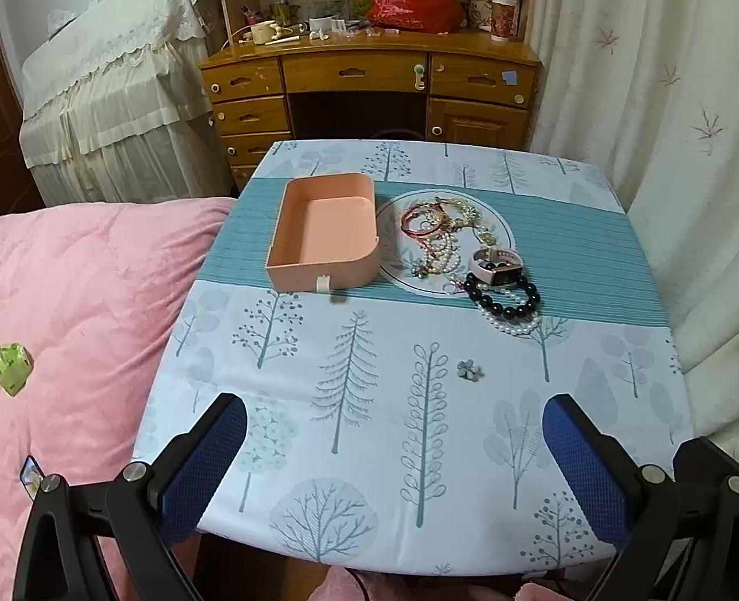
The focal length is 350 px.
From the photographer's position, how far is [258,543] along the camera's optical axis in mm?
264

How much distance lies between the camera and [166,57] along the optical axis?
36.96 inches

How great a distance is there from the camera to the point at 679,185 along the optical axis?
32.9 centimetres

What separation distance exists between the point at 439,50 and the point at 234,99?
0.758 m

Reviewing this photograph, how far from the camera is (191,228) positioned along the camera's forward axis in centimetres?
70.6

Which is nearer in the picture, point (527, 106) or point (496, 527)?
point (496, 527)

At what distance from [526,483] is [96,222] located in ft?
3.759

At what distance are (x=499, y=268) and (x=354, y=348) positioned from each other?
18.6 cm

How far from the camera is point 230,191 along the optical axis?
1527 mm

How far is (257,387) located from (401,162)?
43.2 cm

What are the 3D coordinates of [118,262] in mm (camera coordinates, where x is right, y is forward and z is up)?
(-588, 671, 86)

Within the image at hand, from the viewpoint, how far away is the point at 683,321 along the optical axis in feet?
1.108

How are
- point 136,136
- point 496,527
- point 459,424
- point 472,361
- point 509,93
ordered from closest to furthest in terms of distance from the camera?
1. point 496,527
2. point 459,424
3. point 472,361
4. point 509,93
5. point 136,136

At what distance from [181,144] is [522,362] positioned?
141.6 centimetres

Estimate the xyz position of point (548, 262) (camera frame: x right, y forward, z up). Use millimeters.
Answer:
(241, 431, 52)

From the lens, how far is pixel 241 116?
1162mm

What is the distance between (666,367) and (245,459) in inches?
19.90

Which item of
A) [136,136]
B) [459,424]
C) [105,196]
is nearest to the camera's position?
[459,424]

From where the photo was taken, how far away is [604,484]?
0.063 meters

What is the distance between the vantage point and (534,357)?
35.5 cm

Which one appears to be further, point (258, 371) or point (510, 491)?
point (258, 371)

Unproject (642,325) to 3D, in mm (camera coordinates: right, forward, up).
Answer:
(358, 361, -34)

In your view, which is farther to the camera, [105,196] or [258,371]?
[105,196]
